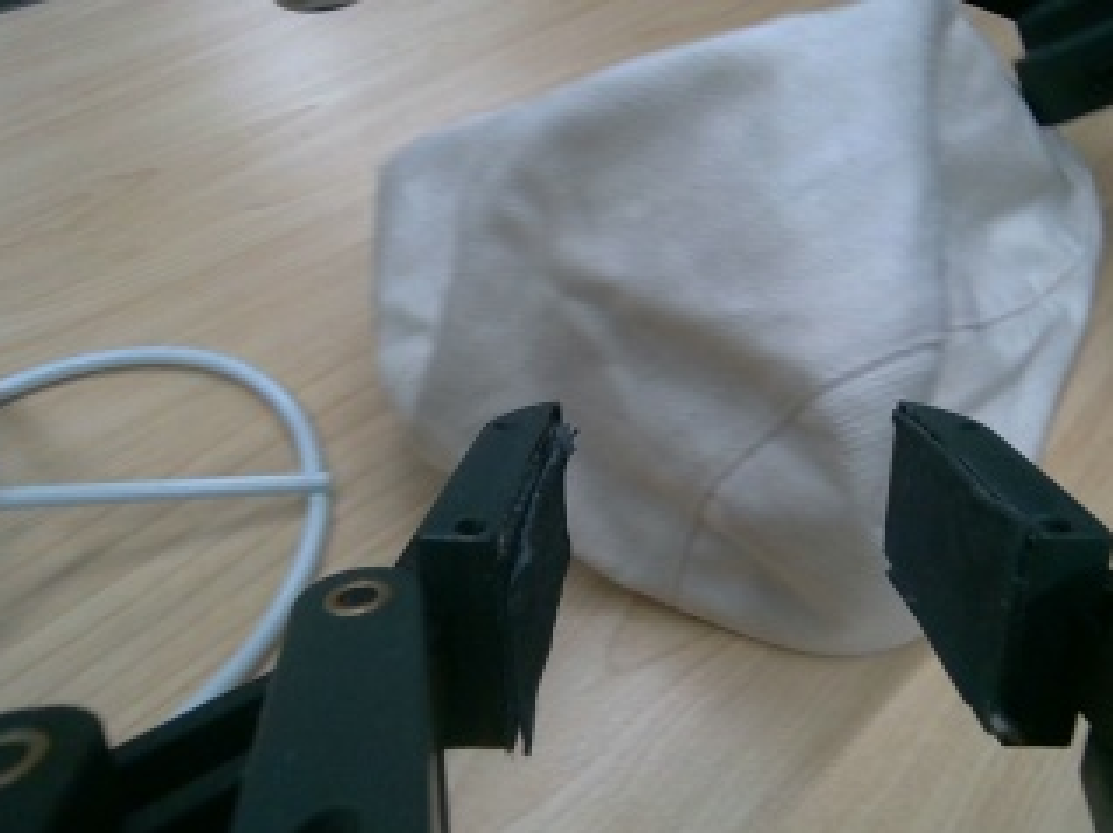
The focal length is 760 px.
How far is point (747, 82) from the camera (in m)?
0.169
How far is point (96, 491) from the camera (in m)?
0.183
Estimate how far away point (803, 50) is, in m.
0.175
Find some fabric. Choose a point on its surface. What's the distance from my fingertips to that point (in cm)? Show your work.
Where the fingertips would meet: at (720, 463), depth ≈ 11.2 cm
Fabric: at (750, 243), depth ≈ 16.1 cm
Ahead = object depth - fingertip depth = 16.1 - 11.2 = 4.9 cm
Right of the fingertips ≈ 1.1 cm
Down from the fingertips ≈ -4.4 cm
Total distance = √(ahead² + right² + down²) = √(4.9² + 1.1² + (-4.4)²) = 6.7 cm
